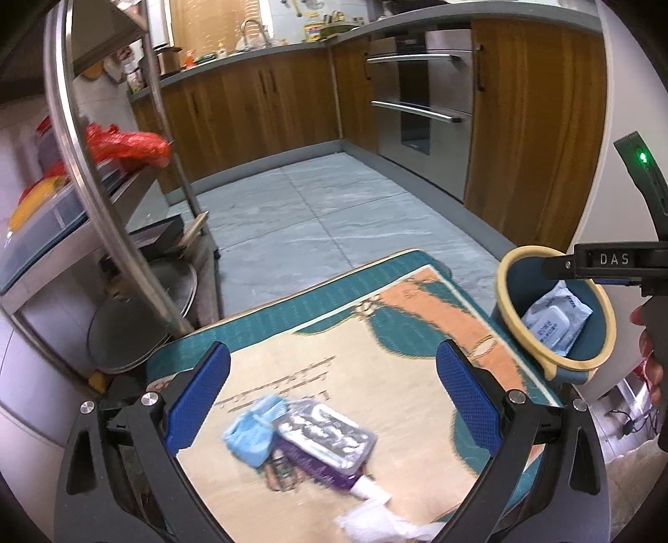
Q1. Find the distance between the blue crumpled cloth and the camera. [metres]
A1. It's about 0.230 metres away.

Q2. What is the depth value of the silver-and-purple packet (metres)?
A2. Roughly 0.217 metres.

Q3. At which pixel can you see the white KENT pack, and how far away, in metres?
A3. I don't see any white KENT pack in this image.

Q4. More than 0.71 metres between the camera and the spot at x=330, y=382? Reply YES or NO.
A4. NO

Q5. Which sits further from the lens, the spot at x=159, y=120 or the spot at x=465, y=236?
A5. The spot at x=465, y=236 is farther.

